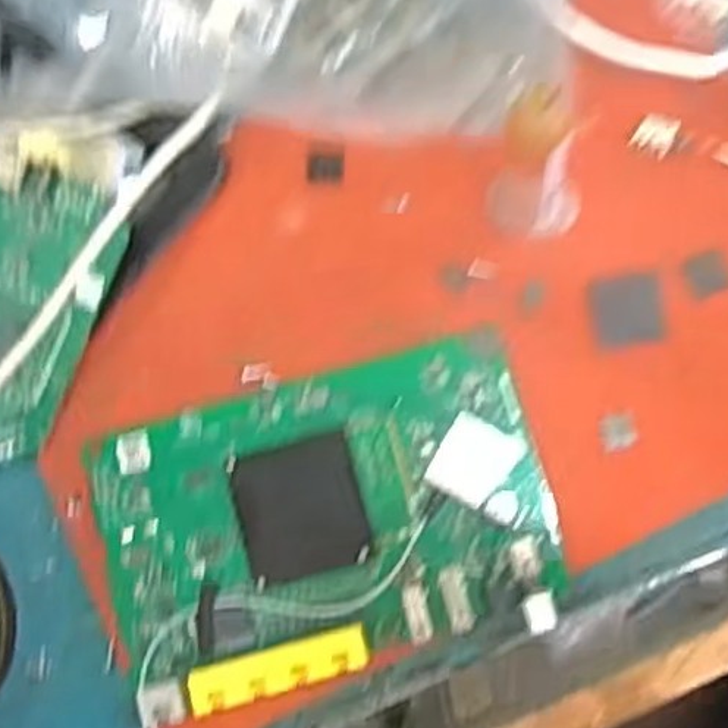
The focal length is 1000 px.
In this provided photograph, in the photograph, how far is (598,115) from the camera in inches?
13.84

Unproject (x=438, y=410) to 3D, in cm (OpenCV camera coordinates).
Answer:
(2.6, 1.6, 34.5)

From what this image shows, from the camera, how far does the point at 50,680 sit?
1.172 feet

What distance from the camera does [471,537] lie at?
1.094ft

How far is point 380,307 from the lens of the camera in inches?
14.00

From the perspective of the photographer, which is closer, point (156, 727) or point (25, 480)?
point (156, 727)

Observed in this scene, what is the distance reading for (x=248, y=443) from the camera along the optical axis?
1.154ft

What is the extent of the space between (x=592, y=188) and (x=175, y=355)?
15.8 centimetres

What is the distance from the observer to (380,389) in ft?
1.143

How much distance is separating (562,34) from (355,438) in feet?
0.526

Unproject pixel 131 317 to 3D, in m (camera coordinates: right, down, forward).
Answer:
(-0.079, -0.016, 0.360)

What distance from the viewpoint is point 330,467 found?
1.140 ft

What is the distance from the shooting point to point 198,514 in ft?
1.147

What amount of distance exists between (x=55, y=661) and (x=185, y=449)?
0.278 feet

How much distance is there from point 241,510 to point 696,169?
0.647 ft

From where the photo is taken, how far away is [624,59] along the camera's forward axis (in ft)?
1.154

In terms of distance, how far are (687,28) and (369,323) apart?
0.508 ft

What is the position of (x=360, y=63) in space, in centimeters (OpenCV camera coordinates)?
(0.0, -10.2, 34.4)

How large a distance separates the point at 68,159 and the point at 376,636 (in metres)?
0.191
